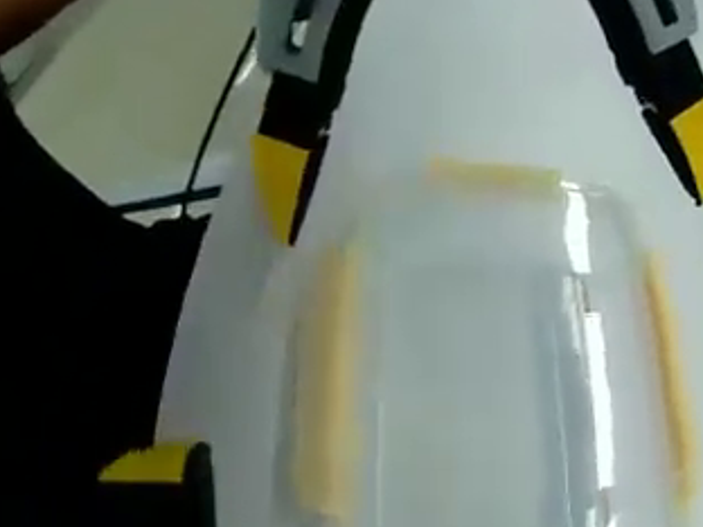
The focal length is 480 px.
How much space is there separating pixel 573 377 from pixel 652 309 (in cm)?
7.4

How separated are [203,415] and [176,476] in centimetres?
18.6

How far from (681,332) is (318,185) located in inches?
10.48

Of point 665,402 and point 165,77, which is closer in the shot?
point 665,402

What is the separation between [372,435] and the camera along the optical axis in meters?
0.246

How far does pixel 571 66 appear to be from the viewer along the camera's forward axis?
0.384 metres

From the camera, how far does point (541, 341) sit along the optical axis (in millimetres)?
259

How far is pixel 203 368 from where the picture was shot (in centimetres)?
27.7

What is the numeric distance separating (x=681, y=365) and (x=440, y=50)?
0.339 meters

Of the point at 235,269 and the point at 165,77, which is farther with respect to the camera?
the point at 165,77

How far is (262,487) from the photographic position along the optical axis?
0.780 ft

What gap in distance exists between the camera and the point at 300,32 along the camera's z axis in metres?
0.142

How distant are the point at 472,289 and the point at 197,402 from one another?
181 millimetres

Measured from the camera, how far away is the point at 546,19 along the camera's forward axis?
16.91 inches

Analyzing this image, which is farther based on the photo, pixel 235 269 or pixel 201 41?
pixel 201 41

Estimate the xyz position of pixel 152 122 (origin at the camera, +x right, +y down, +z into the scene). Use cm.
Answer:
(-79.4, -51.4, 166.7)

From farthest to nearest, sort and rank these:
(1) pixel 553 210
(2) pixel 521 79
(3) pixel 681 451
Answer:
(2) pixel 521 79 > (1) pixel 553 210 > (3) pixel 681 451

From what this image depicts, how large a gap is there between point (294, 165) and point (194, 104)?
1.726 m

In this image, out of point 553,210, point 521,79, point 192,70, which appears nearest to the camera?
point 553,210

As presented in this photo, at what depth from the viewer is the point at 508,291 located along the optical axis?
0.911 feet

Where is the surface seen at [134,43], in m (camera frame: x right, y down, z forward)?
(-1.162, -1.047, 2.038)

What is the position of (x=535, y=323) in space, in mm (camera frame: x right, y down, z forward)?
(107, 36, 265)

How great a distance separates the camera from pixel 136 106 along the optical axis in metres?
1.747
